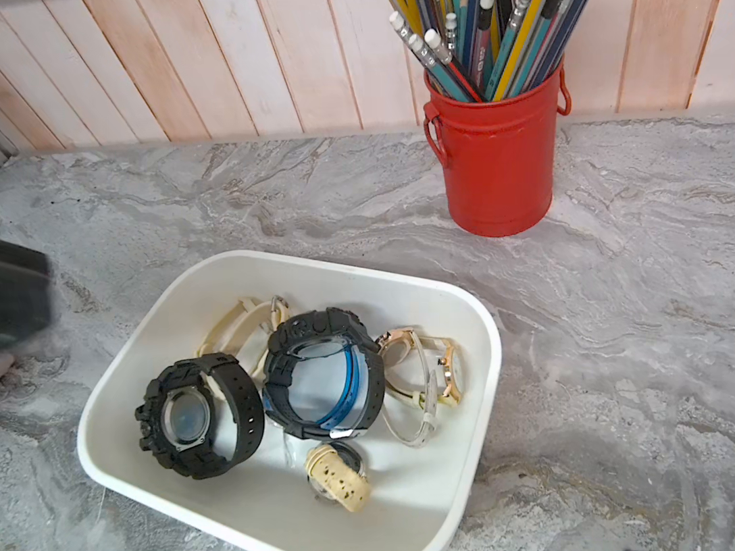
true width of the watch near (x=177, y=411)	3.1 in.
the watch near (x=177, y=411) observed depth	11.7 in.
